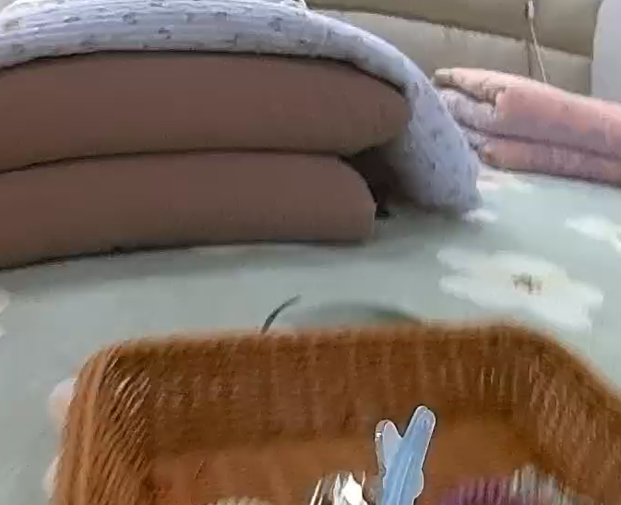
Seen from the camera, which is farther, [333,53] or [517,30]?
[517,30]

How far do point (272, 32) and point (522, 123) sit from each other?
2.727ft

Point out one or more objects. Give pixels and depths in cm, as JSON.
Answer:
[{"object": "pale blue hair clip", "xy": [396, 504], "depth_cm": 12.3}, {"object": "wicker basket", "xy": [137, 402], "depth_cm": 29.4}]

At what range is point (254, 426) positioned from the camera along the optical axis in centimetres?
31.3

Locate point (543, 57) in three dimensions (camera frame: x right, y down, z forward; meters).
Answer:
(0.764, -0.717, 1.794)

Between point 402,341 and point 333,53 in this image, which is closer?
point 402,341

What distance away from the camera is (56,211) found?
56.0 cm

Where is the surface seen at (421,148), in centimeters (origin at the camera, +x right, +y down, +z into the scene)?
(13.8, -13.8, 72.1)

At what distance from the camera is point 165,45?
574 mm

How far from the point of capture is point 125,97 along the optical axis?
1.845 ft

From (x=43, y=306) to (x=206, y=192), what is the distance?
0.686 ft

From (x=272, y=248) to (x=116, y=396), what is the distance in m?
0.375

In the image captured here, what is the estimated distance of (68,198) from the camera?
0.563m

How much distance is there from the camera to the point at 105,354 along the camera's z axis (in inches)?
11.34

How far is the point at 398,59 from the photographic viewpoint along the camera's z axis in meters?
0.659

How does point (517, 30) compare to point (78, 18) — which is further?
point (517, 30)

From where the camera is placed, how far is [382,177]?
2.632 feet

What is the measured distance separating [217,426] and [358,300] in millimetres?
243
